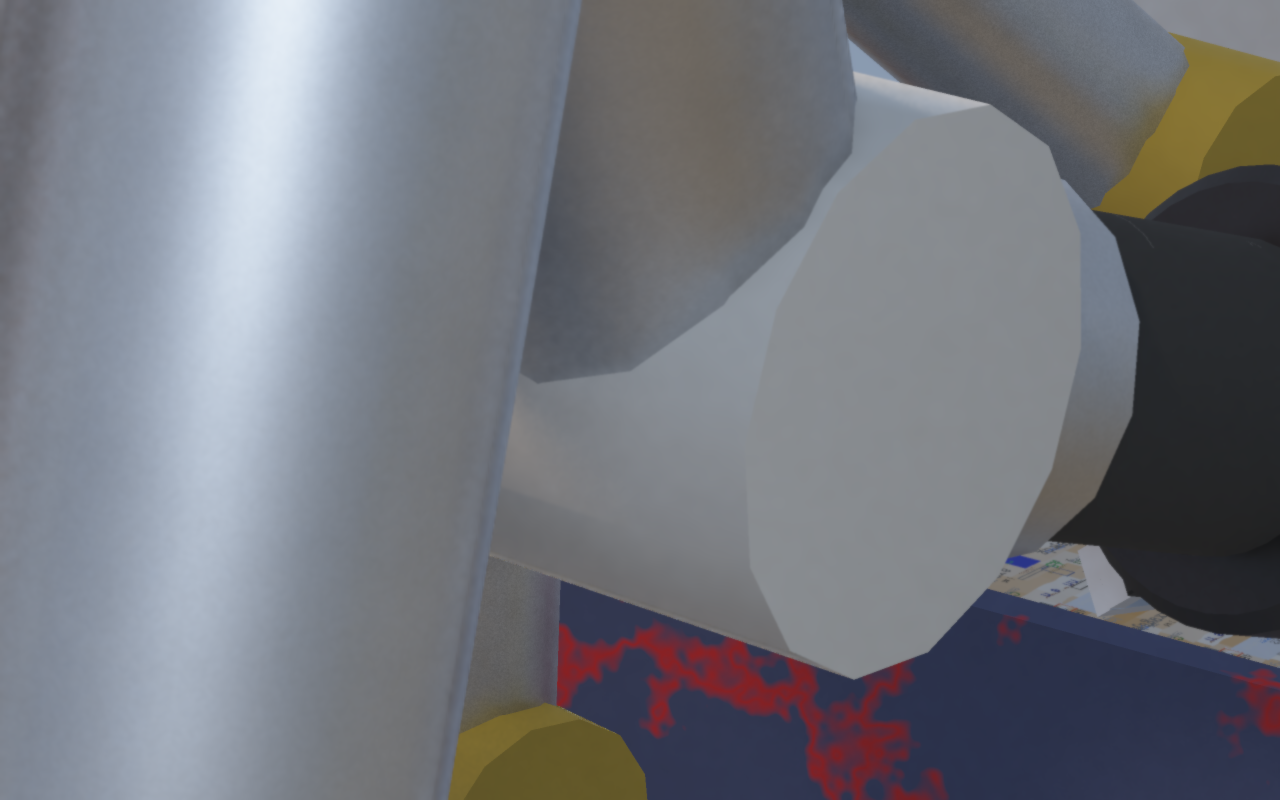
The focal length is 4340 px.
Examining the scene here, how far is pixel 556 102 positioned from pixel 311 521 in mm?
56

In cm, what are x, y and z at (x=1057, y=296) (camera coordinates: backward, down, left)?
(-65.3, -1.6, -6.3)

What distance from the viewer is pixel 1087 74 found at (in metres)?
1.043

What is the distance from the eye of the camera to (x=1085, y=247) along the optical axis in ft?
2.225

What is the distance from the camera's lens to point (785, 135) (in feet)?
1.906

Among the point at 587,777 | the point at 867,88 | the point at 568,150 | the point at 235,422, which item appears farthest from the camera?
the point at 587,777

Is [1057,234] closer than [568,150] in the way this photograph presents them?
No

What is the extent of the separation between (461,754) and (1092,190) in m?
0.209

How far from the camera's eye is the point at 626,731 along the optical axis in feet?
4.751

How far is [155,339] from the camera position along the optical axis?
464 mm

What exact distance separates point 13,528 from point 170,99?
51 millimetres

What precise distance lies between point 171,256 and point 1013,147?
20.1 cm

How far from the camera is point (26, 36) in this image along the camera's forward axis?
47.1 centimetres

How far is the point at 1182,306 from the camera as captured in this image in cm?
69.7

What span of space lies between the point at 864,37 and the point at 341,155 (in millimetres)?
582

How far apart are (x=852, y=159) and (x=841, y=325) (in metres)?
0.023

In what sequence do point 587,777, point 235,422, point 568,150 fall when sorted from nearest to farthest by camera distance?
point 235,422
point 568,150
point 587,777

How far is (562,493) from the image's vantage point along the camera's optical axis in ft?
2.043

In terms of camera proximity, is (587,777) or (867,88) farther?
(587,777)

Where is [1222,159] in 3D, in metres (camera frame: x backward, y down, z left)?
(-1.049, -0.058, -0.141)

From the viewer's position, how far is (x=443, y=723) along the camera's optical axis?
1.617 ft

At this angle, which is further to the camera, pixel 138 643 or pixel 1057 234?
pixel 1057 234

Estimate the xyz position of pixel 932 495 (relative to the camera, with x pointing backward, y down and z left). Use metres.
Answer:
(-0.638, 0.014, -0.043)
